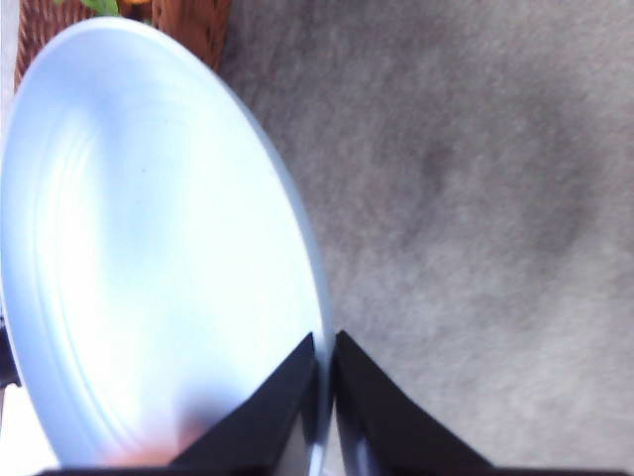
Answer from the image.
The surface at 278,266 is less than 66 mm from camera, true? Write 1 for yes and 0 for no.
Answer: 0
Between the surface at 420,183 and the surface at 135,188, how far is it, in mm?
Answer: 125 mm
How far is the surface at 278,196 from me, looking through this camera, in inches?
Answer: 3.9 in
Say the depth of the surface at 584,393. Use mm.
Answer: 171 mm
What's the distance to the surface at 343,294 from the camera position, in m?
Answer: 0.236 m
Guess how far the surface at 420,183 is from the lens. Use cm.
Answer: 21.0 cm
